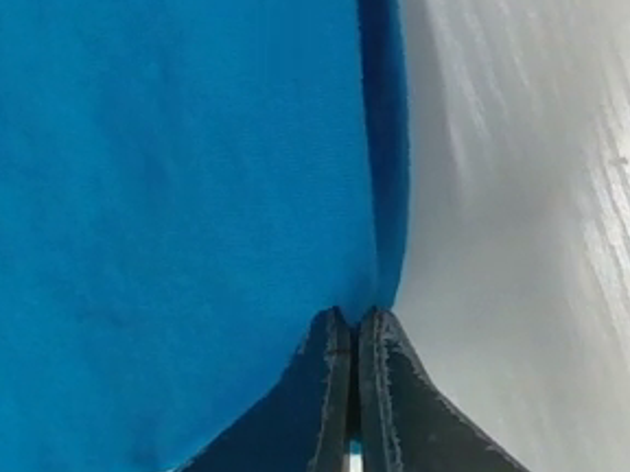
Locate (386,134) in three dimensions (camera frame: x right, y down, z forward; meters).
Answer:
(0.012, -0.017, 0.154)

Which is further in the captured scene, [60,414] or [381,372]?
[60,414]

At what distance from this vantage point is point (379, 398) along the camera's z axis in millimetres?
103

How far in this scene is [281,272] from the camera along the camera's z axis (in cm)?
16.3

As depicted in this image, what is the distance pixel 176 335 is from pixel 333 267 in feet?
0.105

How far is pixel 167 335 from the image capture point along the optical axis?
17.1 centimetres

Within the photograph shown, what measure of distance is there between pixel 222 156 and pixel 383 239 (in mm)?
30

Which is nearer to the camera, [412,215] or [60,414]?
[412,215]

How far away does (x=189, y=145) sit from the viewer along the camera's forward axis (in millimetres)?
160

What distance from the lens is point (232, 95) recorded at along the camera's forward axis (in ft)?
0.511

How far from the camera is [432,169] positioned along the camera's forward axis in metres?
0.155

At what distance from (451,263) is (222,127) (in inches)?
1.75

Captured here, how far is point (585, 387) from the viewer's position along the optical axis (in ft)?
0.524

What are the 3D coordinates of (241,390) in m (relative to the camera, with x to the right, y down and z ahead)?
(-0.013, 0.028, 0.170)

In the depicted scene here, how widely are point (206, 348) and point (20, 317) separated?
3.5 cm

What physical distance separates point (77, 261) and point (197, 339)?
25mm

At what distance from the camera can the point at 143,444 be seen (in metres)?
0.178

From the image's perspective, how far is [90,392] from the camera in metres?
0.177

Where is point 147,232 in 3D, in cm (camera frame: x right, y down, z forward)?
(-2.9, -0.1, 16.6)

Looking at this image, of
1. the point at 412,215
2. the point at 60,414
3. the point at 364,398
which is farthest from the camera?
the point at 60,414

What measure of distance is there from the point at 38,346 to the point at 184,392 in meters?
0.028

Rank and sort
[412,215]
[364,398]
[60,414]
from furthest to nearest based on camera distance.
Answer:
[60,414] > [412,215] > [364,398]
